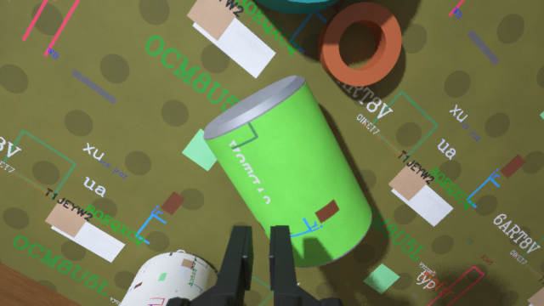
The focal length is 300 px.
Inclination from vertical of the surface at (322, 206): 76 deg
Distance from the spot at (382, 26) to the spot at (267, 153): 11.7 centimetres
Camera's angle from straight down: 18 deg
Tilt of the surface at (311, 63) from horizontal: 0 deg
